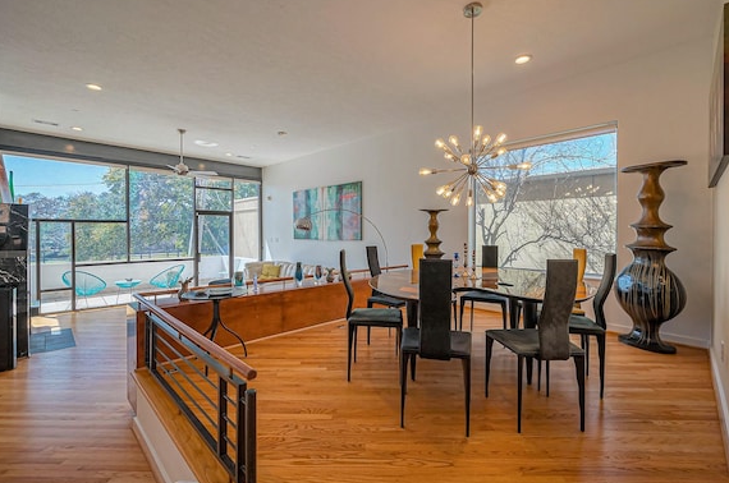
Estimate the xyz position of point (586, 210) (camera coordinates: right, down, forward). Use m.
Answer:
(2.68, -0.39, 4.23)

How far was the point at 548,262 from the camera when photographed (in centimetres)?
213

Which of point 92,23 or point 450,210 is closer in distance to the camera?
point 92,23

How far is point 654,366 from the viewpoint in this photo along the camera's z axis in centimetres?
310

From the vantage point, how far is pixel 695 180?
342 cm

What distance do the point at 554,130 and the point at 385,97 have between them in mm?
2161

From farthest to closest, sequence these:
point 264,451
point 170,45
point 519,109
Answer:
point 519,109 > point 170,45 > point 264,451

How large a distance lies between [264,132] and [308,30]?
3400 mm

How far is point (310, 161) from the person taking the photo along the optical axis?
785 cm

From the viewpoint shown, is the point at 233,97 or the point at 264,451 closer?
the point at 264,451

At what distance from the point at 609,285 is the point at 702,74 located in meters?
2.44

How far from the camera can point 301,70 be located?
3766 mm

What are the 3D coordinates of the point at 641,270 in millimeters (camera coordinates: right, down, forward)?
(2661, 271, 3386)

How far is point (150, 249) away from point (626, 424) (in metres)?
7.84

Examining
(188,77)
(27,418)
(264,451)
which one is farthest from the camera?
(188,77)

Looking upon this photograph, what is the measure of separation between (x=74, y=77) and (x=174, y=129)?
2008 mm

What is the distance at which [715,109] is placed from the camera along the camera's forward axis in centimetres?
247

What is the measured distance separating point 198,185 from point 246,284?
459 centimetres

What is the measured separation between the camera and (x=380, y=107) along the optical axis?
498 cm

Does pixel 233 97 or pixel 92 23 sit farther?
pixel 233 97

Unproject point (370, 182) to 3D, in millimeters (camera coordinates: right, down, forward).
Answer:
(106, -1137, 6580)

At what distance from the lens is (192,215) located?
777cm

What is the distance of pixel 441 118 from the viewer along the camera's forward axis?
542 centimetres
